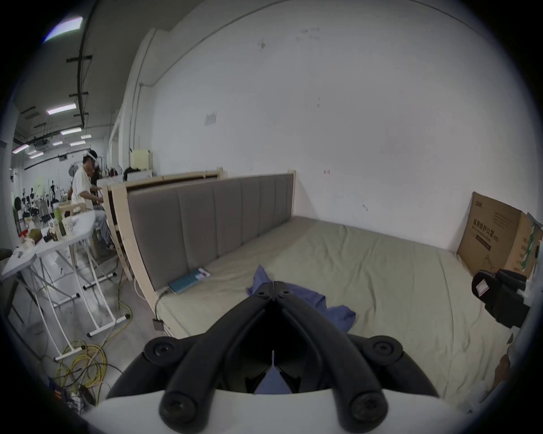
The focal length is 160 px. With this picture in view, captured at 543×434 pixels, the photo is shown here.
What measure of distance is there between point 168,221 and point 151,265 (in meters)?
0.159

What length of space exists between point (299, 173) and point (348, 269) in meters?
0.861

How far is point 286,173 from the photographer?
1123 millimetres

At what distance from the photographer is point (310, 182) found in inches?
48.46

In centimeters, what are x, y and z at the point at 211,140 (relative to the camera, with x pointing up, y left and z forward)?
(90.1, 70.8, 166.1)

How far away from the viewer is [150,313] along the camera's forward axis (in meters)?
1.056

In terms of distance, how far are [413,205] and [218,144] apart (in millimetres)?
1923

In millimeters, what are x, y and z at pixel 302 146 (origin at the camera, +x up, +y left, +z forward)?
(565, -243, 1179)

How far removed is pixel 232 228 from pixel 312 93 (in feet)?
3.879

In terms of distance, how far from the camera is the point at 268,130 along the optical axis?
1.282m

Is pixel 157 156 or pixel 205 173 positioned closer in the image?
pixel 205 173

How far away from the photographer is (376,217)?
1027mm

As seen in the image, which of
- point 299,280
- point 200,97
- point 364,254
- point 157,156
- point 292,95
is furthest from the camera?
point 157,156

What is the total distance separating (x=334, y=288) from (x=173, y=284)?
586mm

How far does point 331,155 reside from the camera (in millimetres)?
1087

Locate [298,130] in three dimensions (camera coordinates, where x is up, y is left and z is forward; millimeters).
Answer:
(697, -212, 1156)

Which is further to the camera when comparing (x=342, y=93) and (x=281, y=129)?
(x=281, y=129)

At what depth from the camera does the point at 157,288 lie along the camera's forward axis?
0.442 meters

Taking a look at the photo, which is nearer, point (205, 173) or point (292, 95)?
point (292, 95)

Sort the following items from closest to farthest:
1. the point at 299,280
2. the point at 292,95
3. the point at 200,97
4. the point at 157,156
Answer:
the point at 299,280 < the point at 292,95 < the point at 200,97 < the point at 157,156

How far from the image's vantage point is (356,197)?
3.527 feet

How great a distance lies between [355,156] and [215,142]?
1.456m

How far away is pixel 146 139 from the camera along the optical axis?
8.935 feet
